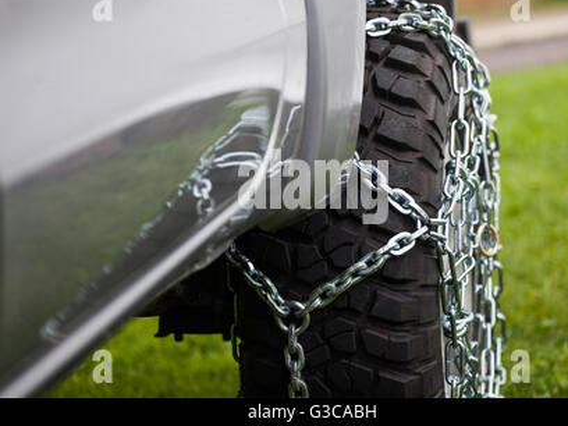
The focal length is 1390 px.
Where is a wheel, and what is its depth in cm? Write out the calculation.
Location: (334, 240)
Edges: (320, 396), (426, 36)
Apparent span = sqrt((426 - 320)^2 + (396 - 36)^2) = 375 px
Physical span ≈ 49.6 cm
Depth = focal length * physical span / apparent span = 1390 * 49.6 / 375 = 183.9 cm
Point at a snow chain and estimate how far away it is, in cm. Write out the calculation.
Location: (444, 233)
Edges: (444, 10), (447, 391)
Apparent span = sqrt((447 - 444)^2 + (391 - 10)^2) = 381 px
Physical span ≈ 55.1 cm
Depth = focal length * physical span / apparent span = 1390 * 55.1 / 381 = 201.0 cm
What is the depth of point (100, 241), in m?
1.40
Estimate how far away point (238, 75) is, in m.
1.53
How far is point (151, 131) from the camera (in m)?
1.43
